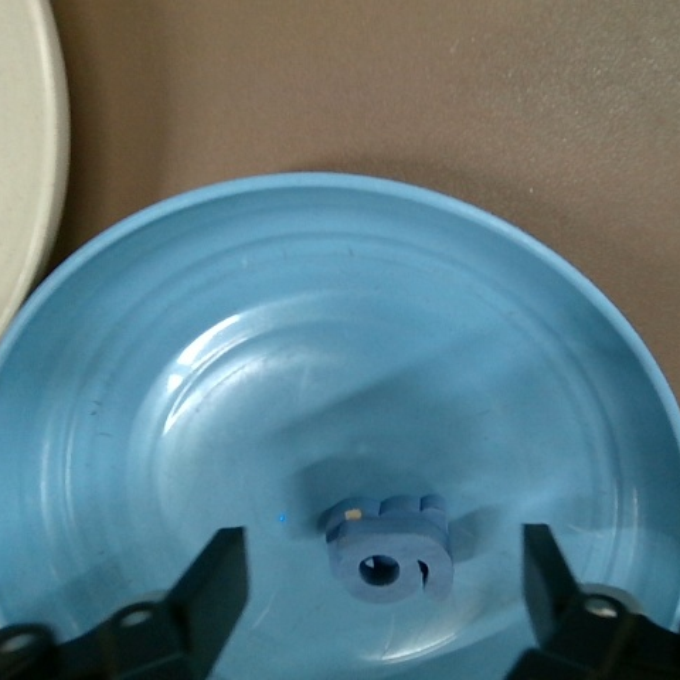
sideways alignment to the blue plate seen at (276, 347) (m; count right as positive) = -0.031
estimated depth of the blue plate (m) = 0.160
